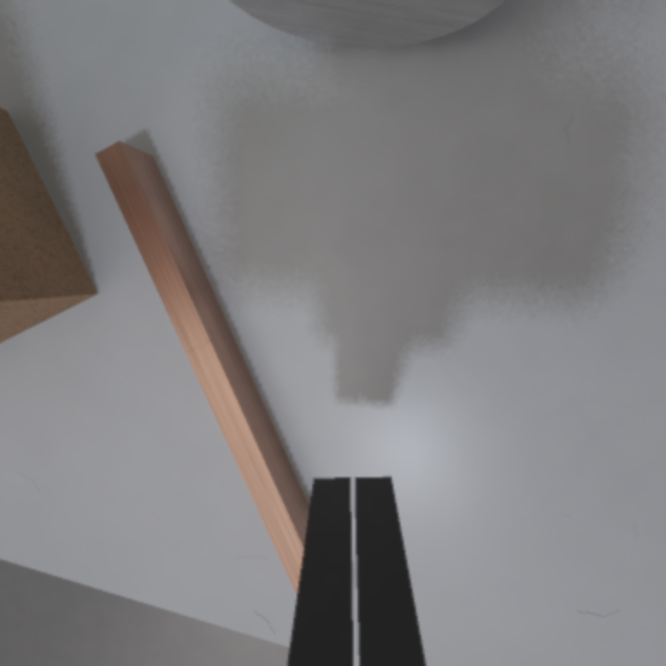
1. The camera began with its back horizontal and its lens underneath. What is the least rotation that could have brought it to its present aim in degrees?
approx. 12 degrees
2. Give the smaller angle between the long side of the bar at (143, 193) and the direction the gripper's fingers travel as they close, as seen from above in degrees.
approx. 68 degrees
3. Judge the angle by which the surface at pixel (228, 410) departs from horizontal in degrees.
approx. 1 degree
